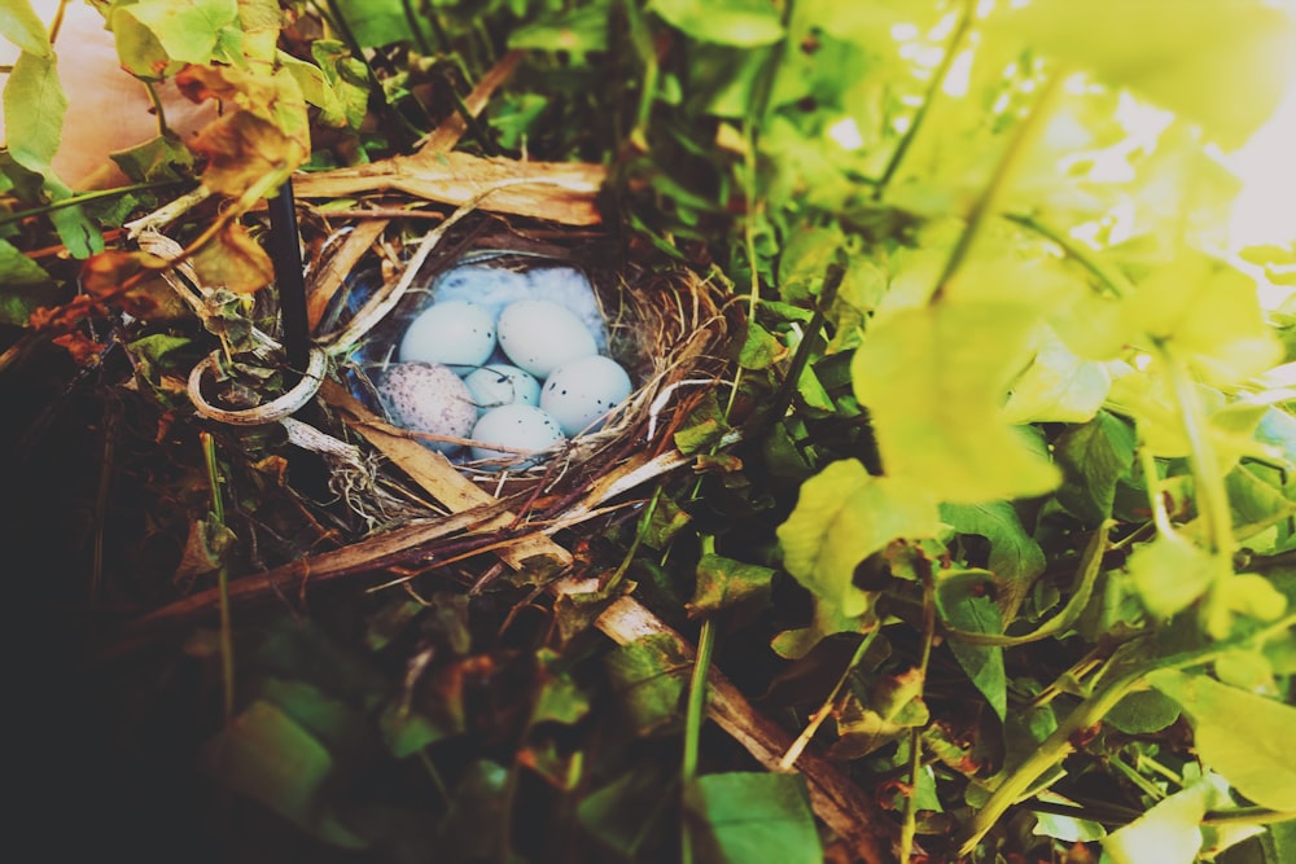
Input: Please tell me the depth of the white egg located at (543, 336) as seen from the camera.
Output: 0.191 meters
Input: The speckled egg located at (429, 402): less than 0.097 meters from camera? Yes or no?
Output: No
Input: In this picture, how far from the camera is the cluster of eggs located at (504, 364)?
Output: 0.201 meters
